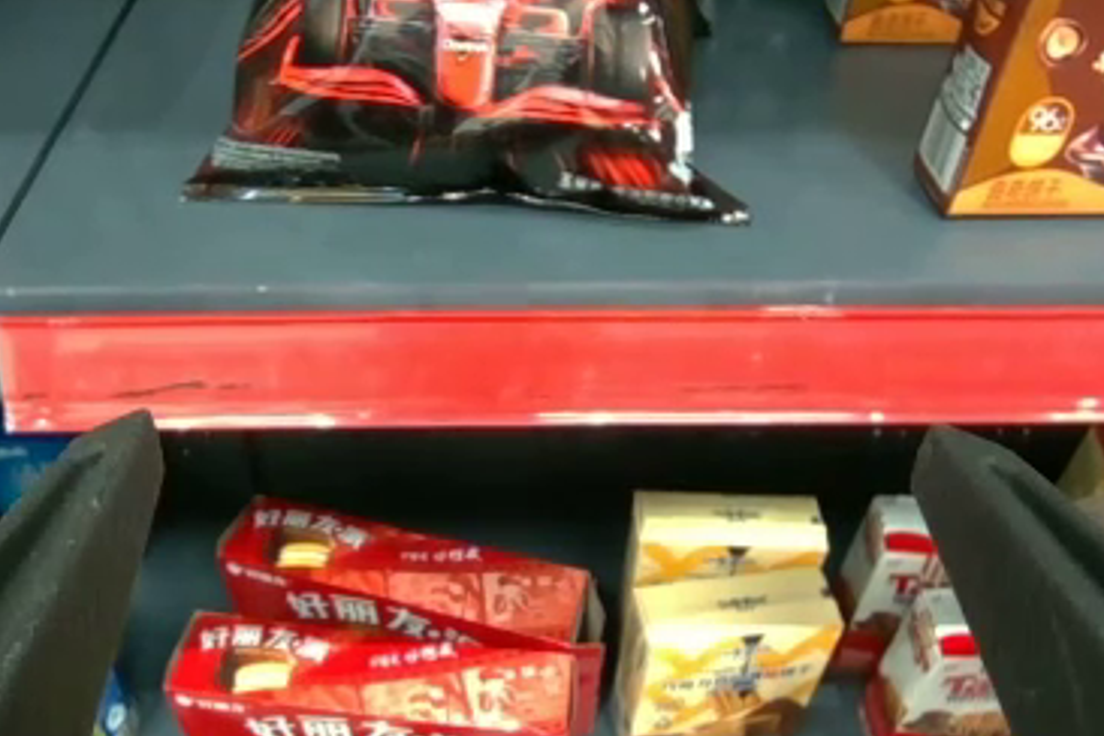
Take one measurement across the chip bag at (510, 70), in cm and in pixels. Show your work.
Physical span ≈ 16.7 cm
Endpoints: (239, 58), (688, 79)
Span in pixels = √((688 - 239)² + (79 - 58)²) = 449 px
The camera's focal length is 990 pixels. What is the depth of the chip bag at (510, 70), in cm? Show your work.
Distance from the camera = focal length × physical span / span in pixels = 990 × 16.7 / 449 = 36.8 cm
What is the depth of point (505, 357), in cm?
36.3
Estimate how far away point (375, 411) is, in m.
0.368
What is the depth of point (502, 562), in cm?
67.0
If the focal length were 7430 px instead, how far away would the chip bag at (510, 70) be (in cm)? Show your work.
Distance from the camera = focal length × physical span / span in pixels = 7430 × 16.7 / 449 = 276.3 cm
